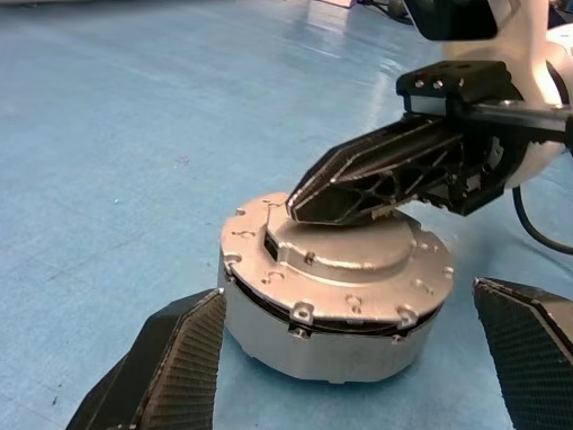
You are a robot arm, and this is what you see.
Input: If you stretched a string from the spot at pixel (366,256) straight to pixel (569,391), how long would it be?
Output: 0.089 meters.
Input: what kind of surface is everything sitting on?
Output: it's a smooth, blue surface with some scuffs and specks on it.
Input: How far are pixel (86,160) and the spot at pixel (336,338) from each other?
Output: 0.197 meters.
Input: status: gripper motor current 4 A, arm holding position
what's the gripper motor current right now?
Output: 4 amps
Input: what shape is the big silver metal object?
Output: a short, wide cylinder
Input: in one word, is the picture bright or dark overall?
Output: bright
